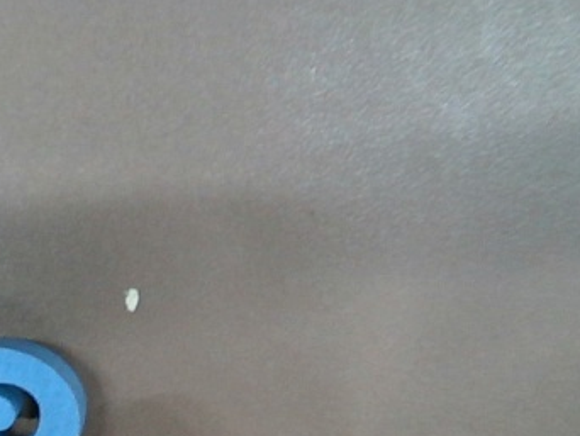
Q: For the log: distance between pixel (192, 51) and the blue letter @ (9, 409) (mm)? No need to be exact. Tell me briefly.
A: About 87mm apart.
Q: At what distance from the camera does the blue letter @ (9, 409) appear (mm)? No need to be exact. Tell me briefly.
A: The blue letter @ (9, 409) sits about 134mm away.
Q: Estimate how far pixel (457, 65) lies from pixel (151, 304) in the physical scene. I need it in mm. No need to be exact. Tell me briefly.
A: Around 83mm, point to point.
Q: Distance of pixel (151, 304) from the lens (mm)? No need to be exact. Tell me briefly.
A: Its depth is about 143mm.
